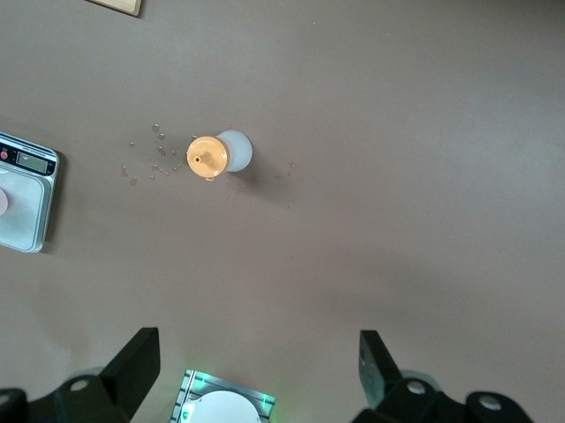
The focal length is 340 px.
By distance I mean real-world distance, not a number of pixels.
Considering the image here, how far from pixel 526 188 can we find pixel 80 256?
0.826 meters

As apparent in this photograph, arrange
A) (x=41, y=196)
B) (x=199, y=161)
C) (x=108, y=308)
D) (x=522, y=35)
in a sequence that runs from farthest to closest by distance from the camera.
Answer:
(x=108, y=308), (x=41, y=196), (x=522, y=35), (x=199, y=161)

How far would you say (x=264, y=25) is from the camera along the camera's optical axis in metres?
0.551

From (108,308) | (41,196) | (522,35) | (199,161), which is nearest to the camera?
(199,161)

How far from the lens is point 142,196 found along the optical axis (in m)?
0.626

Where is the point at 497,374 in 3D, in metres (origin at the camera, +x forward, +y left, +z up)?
(0.664, -0.418, -0.317)

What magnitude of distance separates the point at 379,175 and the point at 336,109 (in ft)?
0.442

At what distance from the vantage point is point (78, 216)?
2.102ft

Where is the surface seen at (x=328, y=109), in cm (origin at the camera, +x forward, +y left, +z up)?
(57.4, -7.4, 17.4)

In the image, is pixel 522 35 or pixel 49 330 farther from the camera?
pixel 49 330

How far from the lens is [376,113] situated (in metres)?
0.571

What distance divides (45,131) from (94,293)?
31.7 cm

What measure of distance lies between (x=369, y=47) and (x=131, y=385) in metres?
0.573

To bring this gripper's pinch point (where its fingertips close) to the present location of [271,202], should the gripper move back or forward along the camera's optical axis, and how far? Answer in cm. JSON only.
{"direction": "forward", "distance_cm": 45.0}

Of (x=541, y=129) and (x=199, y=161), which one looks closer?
(x=199, y=161)

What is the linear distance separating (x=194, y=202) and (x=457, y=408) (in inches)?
22.40

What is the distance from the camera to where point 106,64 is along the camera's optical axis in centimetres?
57.7

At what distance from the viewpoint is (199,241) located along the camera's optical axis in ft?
2.094

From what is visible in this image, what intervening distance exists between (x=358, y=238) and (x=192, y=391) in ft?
1.558

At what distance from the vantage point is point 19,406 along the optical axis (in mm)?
100

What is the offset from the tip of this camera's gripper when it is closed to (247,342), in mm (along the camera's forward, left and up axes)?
(516, 63, -199)

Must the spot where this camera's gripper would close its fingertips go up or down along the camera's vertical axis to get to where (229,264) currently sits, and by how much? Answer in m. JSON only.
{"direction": "down", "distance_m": 0.038}

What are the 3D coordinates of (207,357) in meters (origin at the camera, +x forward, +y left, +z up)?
(0.693, 0.157, -0.295)

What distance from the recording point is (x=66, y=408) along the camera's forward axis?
0.095 meters

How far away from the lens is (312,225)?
619mm

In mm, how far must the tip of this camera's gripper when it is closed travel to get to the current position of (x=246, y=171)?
464

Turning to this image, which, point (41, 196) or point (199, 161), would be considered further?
point (41, 196)
